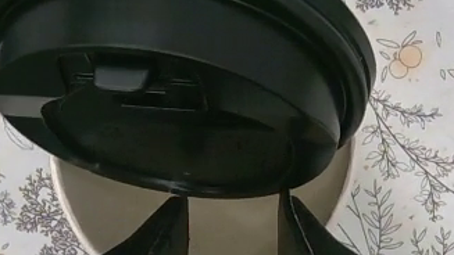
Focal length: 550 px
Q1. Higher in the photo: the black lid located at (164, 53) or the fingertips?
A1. the black lid located at (164, 53)

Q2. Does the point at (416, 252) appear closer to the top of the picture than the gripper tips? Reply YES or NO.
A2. NO

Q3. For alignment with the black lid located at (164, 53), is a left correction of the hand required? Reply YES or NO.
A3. YES

